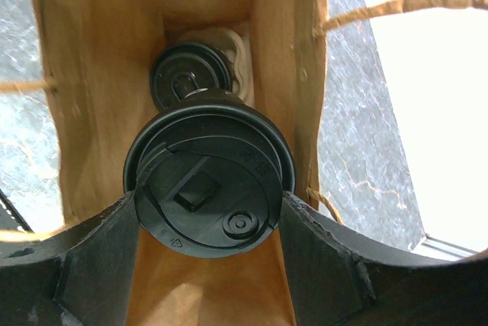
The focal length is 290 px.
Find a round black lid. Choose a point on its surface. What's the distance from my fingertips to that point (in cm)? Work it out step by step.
Where the fingertips would meet: at (209, 197), depth: about 15.0 cm
Round black lid: at (209, 166), depth: about 13.1 cm
Ahead = object depth - fingertip depth = 13.1 - 15.0 = -1.9 cm
Right of the fingertips: about 0.0 cm
Down from the fingertips: about -1.6 cm
Total distance = sqrt(ahead^2 + right^2 + down^2) = sqrt((-1.9)^2 + 0.0^2 + (-1.6)^2) = 2.5 cm
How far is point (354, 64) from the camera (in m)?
0.58
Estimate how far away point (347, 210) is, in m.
0.62
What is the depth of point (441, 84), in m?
0.57
